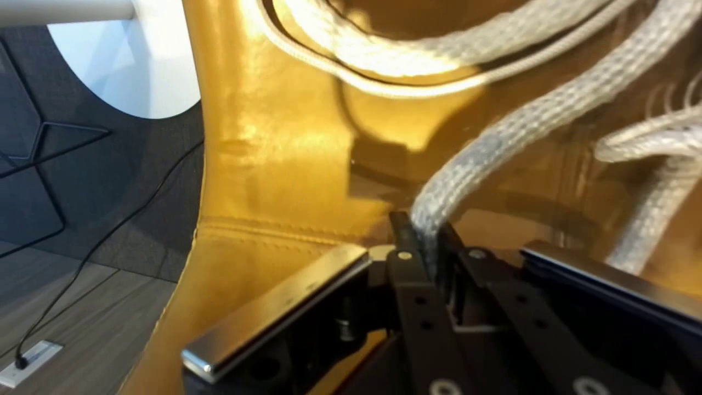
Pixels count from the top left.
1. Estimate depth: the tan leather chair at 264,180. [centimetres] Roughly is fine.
Approx. 23 cm
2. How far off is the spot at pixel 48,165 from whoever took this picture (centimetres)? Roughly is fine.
Approx. 141 cm
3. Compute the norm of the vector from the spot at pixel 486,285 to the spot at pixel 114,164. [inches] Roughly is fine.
Approx. 57 in
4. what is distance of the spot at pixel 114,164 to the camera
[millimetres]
Approx. 1306 mm
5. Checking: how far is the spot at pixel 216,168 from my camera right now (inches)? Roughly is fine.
Approx. 9 in
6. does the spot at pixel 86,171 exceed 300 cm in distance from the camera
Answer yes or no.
No
